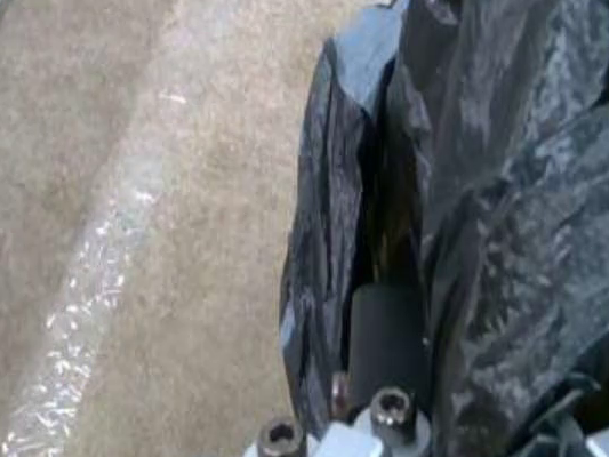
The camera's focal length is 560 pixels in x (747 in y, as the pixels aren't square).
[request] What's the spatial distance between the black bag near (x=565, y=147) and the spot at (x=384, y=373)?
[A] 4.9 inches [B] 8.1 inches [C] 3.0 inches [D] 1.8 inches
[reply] [D] 1.8 inches
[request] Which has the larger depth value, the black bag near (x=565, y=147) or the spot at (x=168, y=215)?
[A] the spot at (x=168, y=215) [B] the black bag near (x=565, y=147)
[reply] [A] the spot at (x=168, y=215)
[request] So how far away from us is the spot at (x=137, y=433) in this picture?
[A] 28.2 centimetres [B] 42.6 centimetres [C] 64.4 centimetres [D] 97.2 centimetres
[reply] [B] 42.6 centimetres
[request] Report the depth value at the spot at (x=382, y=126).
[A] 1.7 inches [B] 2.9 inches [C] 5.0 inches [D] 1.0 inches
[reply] [C] 5.0 inches
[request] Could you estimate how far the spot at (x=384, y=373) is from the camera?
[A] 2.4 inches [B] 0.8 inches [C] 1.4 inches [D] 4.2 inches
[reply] [D] 4.2 inches
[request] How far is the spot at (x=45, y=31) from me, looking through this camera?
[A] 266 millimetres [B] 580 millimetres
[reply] [B] 580 millimetres
